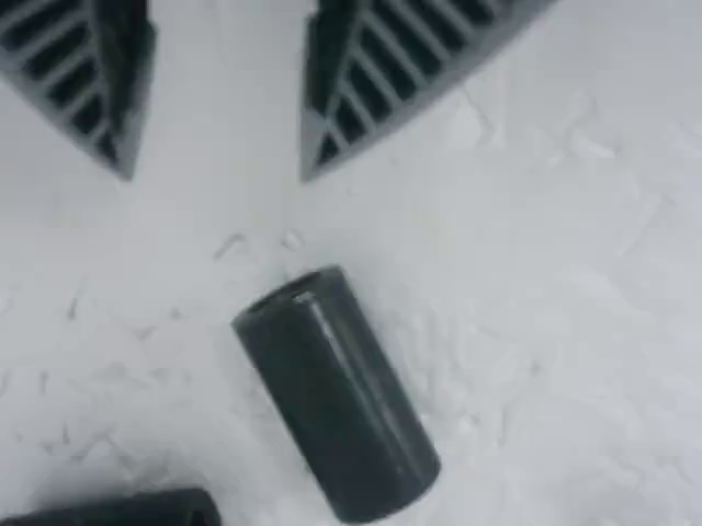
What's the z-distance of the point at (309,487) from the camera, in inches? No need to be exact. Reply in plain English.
6 in, roughly.
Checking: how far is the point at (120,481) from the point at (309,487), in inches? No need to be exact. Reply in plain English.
Estimated: 2 in.
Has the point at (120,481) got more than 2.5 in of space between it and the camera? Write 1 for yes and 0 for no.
1
